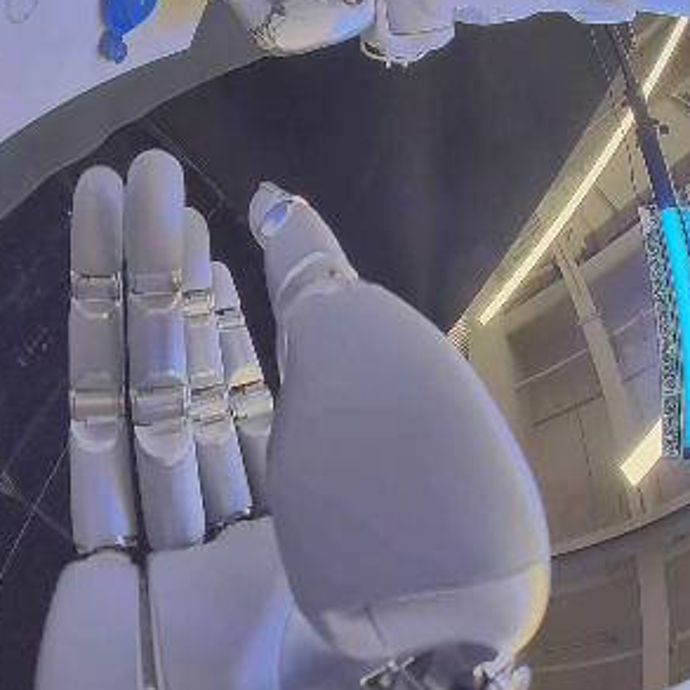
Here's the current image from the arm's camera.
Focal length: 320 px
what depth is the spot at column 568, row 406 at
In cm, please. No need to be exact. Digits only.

220

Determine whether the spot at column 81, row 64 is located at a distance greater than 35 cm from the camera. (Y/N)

N.

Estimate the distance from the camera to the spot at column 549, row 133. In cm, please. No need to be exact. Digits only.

95

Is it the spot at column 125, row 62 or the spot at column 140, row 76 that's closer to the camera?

spot at column 125, row 62

